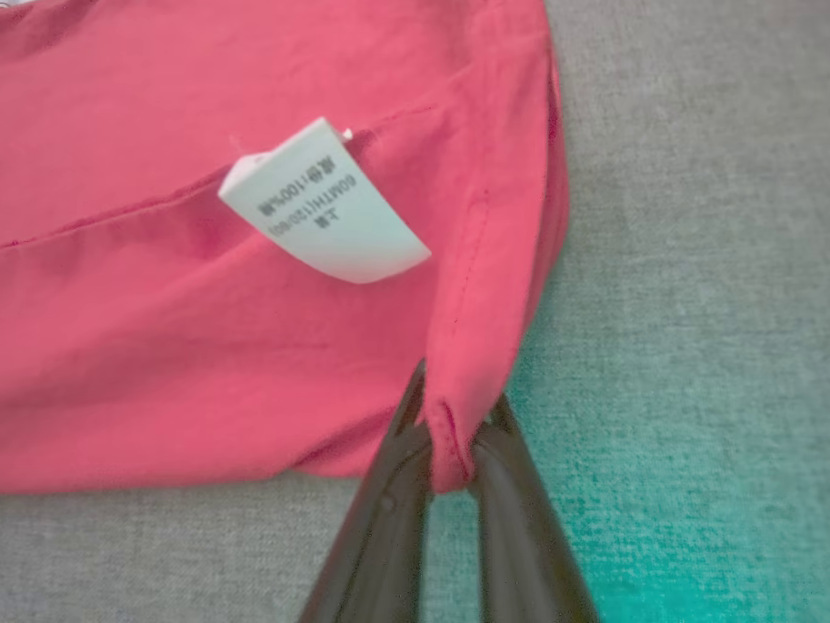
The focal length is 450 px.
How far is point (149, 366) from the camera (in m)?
0.117
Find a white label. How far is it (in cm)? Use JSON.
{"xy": [324, 204], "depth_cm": 8.9}
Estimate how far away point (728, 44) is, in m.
0.123
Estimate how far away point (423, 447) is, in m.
0.075
